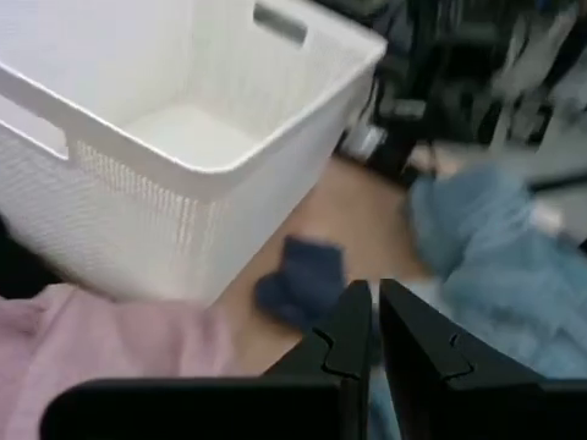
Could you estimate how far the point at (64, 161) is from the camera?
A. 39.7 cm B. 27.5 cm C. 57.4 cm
B
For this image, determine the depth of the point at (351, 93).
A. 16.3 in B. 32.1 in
A
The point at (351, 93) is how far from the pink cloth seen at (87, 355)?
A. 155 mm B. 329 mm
B
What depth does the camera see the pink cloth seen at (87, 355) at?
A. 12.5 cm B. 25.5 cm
B
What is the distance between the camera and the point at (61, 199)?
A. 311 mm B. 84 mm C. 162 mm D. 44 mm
A
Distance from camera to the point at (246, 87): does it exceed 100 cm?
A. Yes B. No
B
